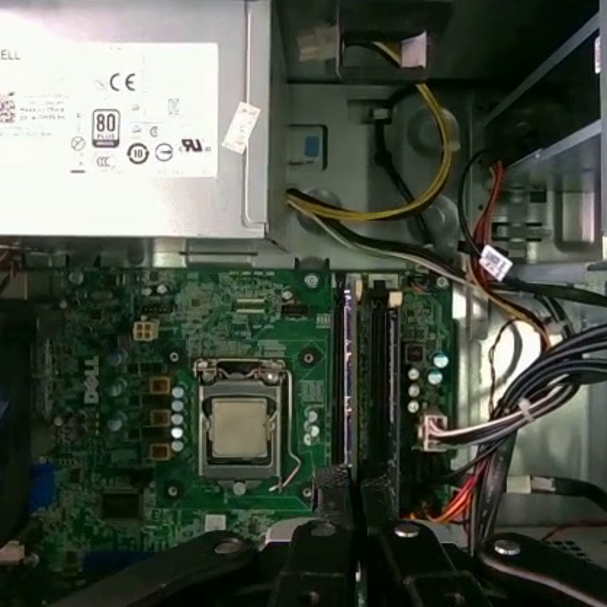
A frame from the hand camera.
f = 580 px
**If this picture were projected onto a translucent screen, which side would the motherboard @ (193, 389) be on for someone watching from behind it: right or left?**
Right.

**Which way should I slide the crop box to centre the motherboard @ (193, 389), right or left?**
Left.

